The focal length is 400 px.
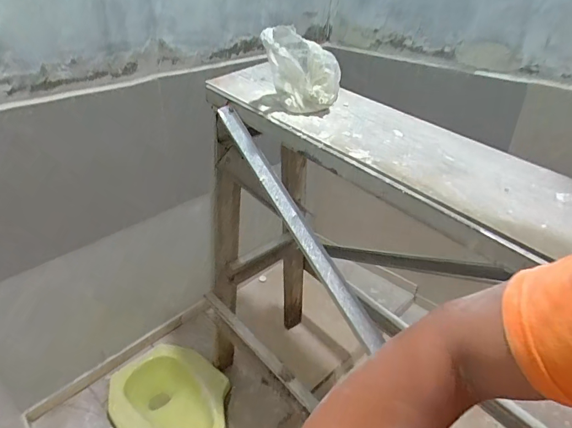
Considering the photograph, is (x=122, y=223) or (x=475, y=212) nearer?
(x=475, y=212)

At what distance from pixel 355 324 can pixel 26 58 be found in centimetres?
105.3

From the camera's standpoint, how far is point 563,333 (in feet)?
0.886

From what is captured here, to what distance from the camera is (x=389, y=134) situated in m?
0.746

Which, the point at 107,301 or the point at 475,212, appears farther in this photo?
the point at 107,301

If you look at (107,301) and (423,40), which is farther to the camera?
(423,40)

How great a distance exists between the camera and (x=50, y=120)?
1.150 meters

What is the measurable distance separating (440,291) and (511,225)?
1.445 metres

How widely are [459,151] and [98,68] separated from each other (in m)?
1.007

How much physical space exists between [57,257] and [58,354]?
339mm

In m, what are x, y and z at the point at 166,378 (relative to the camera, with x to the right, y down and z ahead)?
(-0.454, 0.626, 1.539)

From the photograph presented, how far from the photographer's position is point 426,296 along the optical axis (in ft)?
6.268

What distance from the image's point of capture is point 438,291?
188.0 cm

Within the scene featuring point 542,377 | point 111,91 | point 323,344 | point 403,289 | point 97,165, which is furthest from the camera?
point 403,289

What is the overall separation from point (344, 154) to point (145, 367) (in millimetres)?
1278

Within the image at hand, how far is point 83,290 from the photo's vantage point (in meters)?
1.436

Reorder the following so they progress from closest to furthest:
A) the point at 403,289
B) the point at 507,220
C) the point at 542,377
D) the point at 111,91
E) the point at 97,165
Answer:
the point at 542,377 < the point at 507,220 < the point at 111,91 < the point at 97,165 < the point at 403,289

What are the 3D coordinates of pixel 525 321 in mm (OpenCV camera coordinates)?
(171, 77, 290)

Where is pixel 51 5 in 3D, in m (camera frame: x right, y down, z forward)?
(-0.579, -0.515, 0.999)

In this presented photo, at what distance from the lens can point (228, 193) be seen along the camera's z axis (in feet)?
3.471

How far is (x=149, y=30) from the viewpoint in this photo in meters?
1.212

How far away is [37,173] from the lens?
4.001 ft

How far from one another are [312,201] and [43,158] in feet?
2.664
